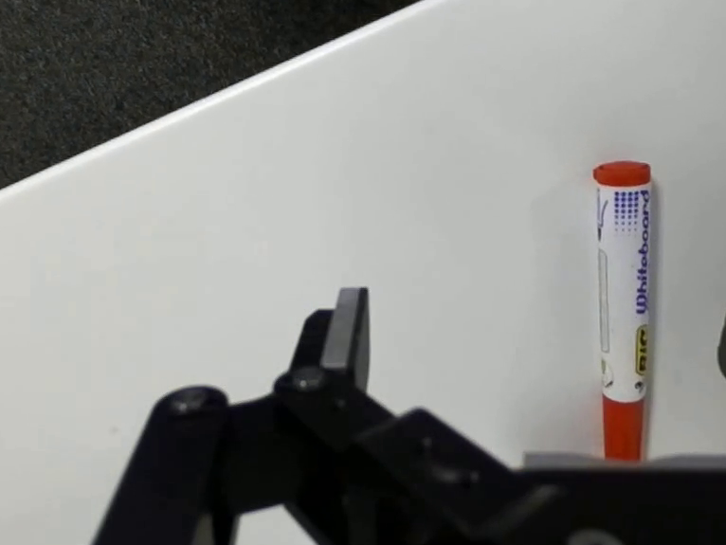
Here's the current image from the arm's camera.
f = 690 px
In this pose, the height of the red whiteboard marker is 0.023 m.
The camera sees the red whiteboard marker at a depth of 0.251 m.
